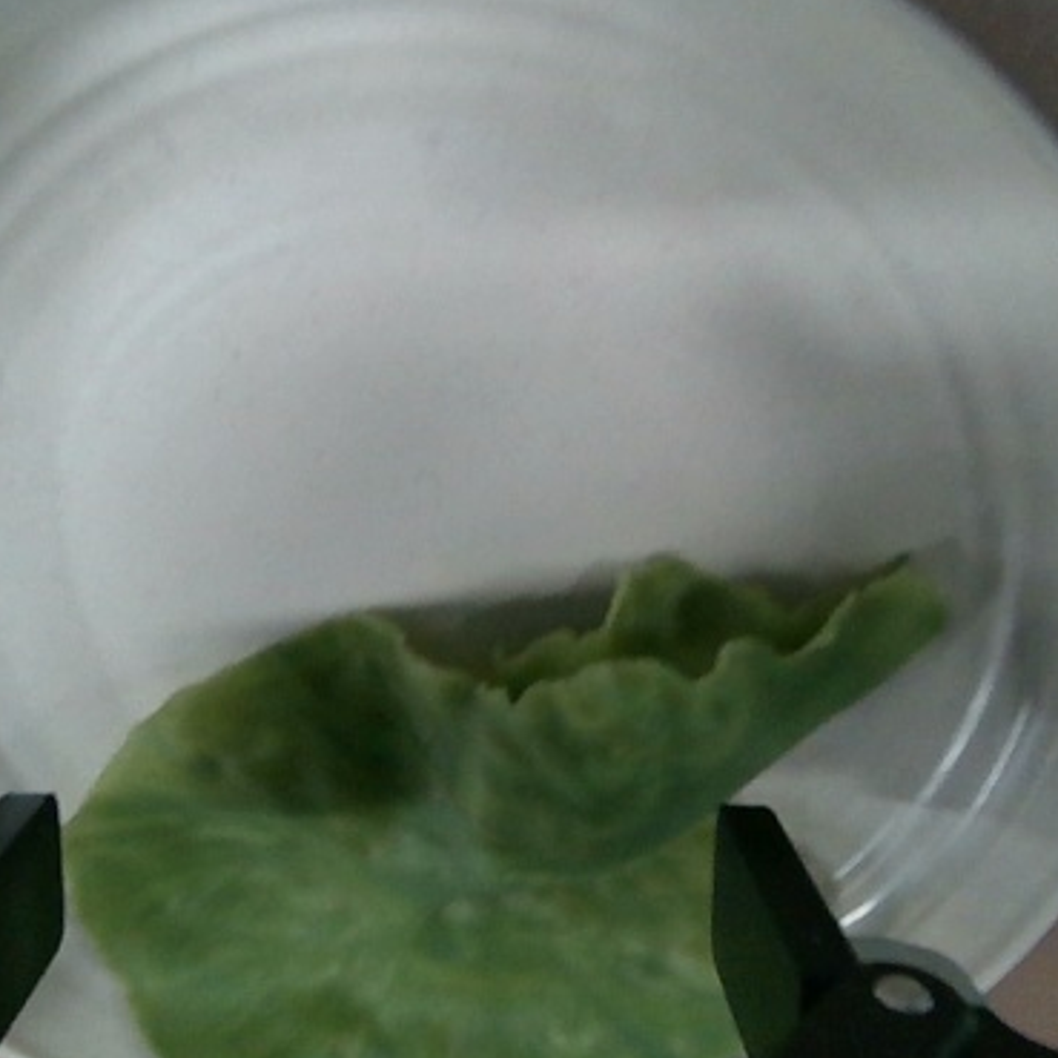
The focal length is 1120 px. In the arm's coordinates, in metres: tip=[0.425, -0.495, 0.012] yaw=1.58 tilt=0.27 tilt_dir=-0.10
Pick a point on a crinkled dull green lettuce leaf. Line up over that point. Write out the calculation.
Crinkled dull green lettuce leaf: pixel (382, 881)
Going straight down, the gripper lands at: (393, 820)
Error right in the image ≈ -0.002 m
Error up in the image ≈ -0.013 m
Image right, in the arm's axes = (cos(yaw), sin(yaw)) = (cos(1.58), sin(1.58)) = (-0.009, 1.000)
Image up, in the arm's axes = (-sin(yaw), cos(yaw)) = (-1.000, -0.009)
Move = error right * image right + error up * image up = -0.002 * (-0.009, 1.000) + (-0.013) * (-1.000, -0.009) = (0.013, -0.002) m
Goal = tip + move = (0.425, -0.495) + (0.013, -0.002) = (0.438, -0.497) m
Distance to move = sqrt(0.013^2 + (-0.002)^2) = 0.013 m
Lined up before the move (within 0.02 m)? 0.013 < 0.02, so yes
